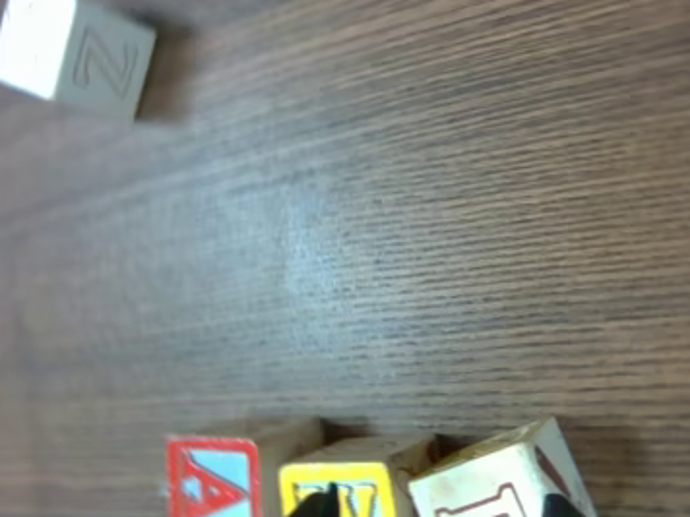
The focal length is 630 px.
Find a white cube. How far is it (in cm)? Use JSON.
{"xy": [70, 59], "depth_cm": 18.1}
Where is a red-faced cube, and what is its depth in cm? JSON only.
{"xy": [225, 459], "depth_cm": 15.6}
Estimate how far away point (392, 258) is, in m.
0.172
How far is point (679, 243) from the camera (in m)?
0.144
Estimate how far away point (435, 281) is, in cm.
16.7
